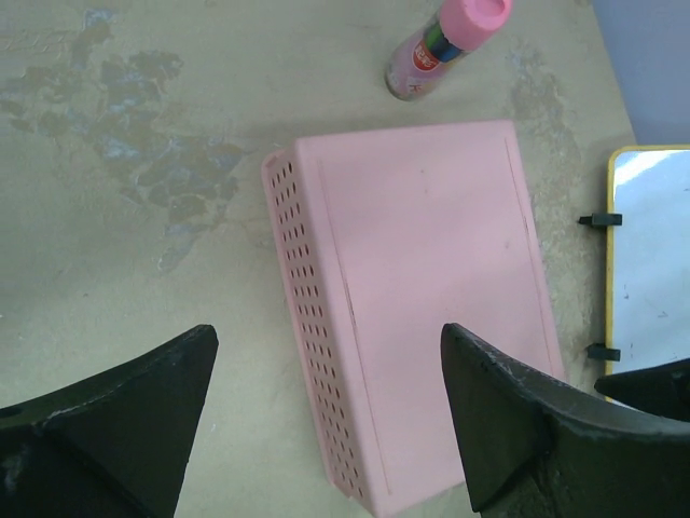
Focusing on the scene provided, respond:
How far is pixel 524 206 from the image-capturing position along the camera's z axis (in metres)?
0.346

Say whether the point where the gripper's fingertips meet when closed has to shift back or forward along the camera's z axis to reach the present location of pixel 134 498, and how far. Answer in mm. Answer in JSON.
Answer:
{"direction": "back", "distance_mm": 58}

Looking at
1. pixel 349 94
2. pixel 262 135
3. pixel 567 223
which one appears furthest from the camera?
pixel 567 223

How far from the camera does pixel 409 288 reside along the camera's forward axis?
0.986ft

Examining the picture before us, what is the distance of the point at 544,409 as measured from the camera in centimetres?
7.4

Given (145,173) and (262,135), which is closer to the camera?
(145,173)

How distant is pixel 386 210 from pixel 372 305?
6.8cm

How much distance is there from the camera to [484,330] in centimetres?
32.3

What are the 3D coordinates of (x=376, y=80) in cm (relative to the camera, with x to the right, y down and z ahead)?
(2.5, -17.3, 39.7)

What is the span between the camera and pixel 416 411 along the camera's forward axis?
0.296 m

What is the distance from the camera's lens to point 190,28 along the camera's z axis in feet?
1.103

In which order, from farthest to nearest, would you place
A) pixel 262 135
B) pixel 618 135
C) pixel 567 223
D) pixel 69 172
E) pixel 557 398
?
pixel 618 135 > pixel 567 223 > pixel 262 135 > pixel 69 172 > pixel 557 398

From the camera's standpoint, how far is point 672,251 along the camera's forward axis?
1.476 ft

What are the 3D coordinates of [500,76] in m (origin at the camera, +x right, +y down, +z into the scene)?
(0.164, -0.204, 0.455)

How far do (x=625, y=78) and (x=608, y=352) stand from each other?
37.0 centimetres

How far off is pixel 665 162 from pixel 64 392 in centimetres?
57.3

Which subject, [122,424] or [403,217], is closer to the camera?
[122,424]

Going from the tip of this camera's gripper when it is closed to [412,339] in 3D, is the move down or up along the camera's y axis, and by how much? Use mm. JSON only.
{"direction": "down", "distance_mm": 30}

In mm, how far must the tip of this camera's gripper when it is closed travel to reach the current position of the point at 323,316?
144

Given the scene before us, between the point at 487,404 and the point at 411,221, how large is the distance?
0.707ft

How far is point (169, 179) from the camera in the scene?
12.73 inches

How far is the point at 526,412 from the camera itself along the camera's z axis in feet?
0.258

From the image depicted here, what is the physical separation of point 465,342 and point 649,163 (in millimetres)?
476

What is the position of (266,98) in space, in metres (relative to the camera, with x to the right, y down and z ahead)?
(-0.071, -0.140, 0.356)

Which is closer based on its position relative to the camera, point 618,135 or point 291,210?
point 291,210

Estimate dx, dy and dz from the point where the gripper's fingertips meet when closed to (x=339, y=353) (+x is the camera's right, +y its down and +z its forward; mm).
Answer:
(1, 36, 134)

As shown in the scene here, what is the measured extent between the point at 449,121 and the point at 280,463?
35.5 centimetres
